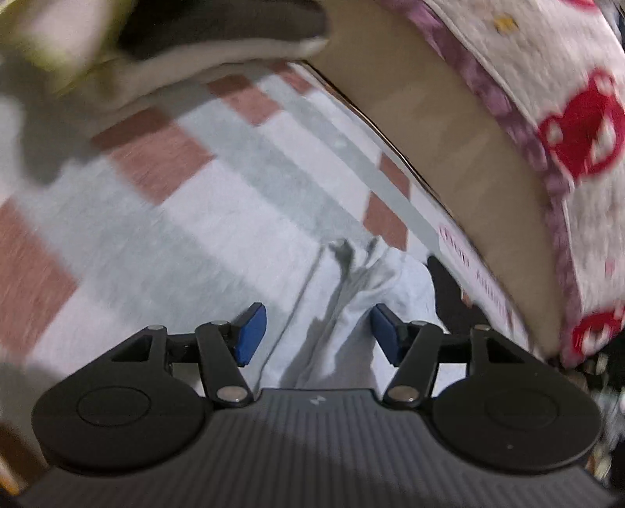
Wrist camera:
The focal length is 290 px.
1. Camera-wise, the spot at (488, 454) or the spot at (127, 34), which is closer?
The spot at (488, 454)
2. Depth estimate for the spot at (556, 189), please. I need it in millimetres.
Roughly 374 mm
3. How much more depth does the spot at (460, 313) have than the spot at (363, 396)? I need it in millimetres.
Roughly 286 mm
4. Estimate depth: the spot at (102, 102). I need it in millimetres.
Roughly 126 mm
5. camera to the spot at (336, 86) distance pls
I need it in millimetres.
Roughly 448 mm
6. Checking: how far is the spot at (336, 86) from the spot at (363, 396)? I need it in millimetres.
Roughly 492 mm
